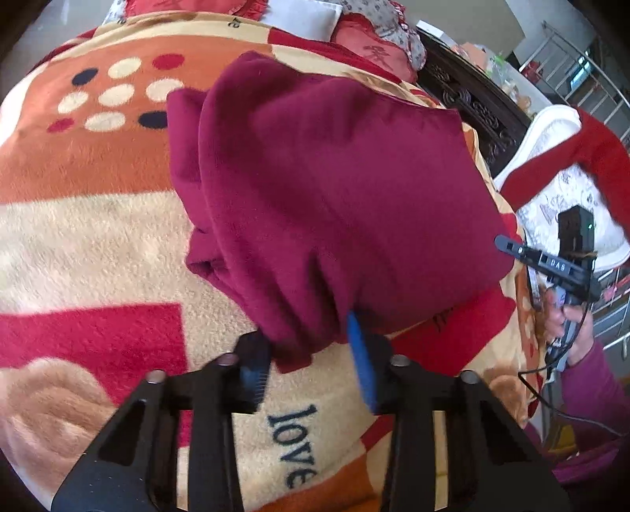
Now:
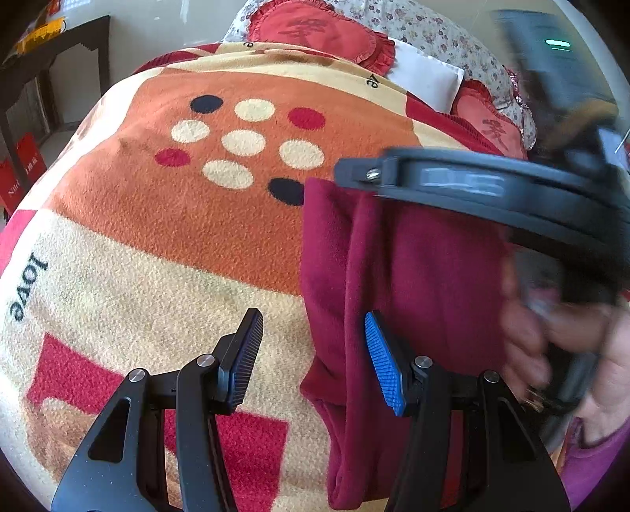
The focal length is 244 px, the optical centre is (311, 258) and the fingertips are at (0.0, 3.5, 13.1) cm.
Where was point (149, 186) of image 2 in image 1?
[43, 150]
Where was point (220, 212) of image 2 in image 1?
[100, 149]
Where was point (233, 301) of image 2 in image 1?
[115, 210]
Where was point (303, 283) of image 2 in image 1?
[172, 176]
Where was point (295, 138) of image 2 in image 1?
[159, 78]
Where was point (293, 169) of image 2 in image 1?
[158, 103]
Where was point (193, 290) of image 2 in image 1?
[82, 212]
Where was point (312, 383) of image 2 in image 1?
[192, 251]
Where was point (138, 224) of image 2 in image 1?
[37, 181]
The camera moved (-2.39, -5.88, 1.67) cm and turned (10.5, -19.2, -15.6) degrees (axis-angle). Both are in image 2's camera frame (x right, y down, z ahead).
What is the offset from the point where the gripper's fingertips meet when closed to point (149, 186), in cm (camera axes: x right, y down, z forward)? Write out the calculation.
Same point in image 1: (43, 150)
Lens distortion: too large to triangulate
Estimated depth ≈ 14.9 cm
Right of the camera ≈ -12.2 cm
Down from the camera ≈ -5.5 cm
From the fingertips = (right, down, depth) − fingertips = (-12.2, -5.5, 14.9) − (0.0, 3.5, 13.1) = (-12.2, -9.0, 1.8) cm
If I closed now, would that point be between the fingertips? no
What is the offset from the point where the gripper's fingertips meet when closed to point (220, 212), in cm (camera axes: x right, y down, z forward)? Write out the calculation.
Same point in image 1: (100, 149)
Lens distortion: too large to triangulate
Estimated depth ≈ 16.1 cm
Right of the camera ≈ -6.4 cm
Down from the camera ≈ -3.2 cm
From the fingertips = (right, down, depth) − fingertips = (-6.4, -3.2, 16.1) − (0.0, 3.5, 13.1) = (-6.4, -6.7, 3.0) cm
If I closed now, would that point be between the fingertips? no
